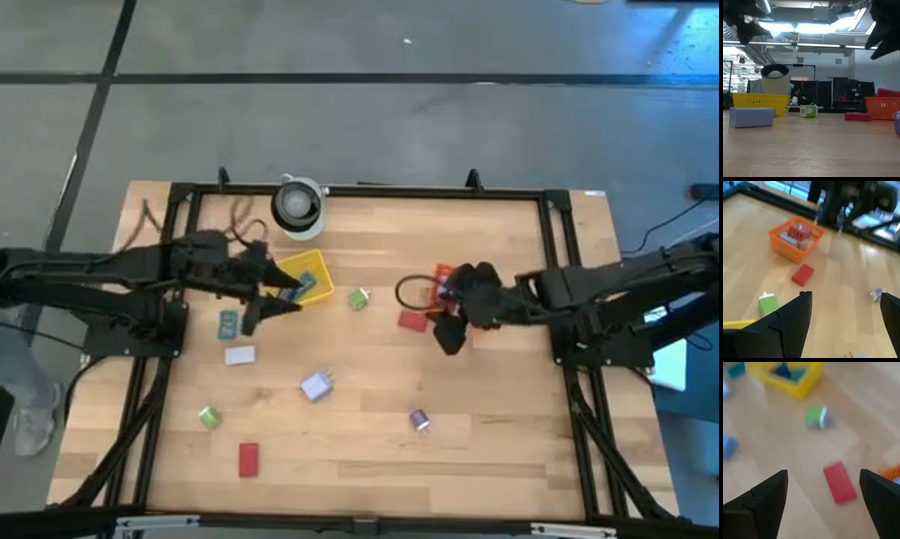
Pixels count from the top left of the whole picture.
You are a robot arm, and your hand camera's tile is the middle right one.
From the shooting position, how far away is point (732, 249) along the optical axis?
1.404 ft

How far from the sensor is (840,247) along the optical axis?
0.588m

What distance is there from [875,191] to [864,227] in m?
0.390

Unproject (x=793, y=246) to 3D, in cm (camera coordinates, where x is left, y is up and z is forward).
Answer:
(4.6, 6.0, 41.7)

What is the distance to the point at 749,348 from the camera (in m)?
0.043

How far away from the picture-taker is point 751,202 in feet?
2.052

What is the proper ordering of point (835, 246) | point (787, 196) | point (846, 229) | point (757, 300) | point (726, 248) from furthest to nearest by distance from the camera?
point (787, 196) → point (846, 229) → point (835, 246) → point (726, 248) → point (757, 300)

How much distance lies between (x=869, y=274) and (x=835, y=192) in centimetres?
29.0

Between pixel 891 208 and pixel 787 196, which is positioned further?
pixel 787 196

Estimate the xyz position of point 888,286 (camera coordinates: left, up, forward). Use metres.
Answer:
(-0.257, -0.058, 0.501)

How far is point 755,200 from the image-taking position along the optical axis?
2.103ft

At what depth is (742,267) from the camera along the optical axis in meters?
0.394

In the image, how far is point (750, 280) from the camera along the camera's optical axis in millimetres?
373

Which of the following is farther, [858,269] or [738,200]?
[738,200]

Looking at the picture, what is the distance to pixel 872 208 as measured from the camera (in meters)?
0.316

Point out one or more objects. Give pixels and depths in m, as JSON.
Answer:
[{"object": "orange basket", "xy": [795, 237], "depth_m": 0.438}]

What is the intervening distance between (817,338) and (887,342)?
0.173m

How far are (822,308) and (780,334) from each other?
0.322 m
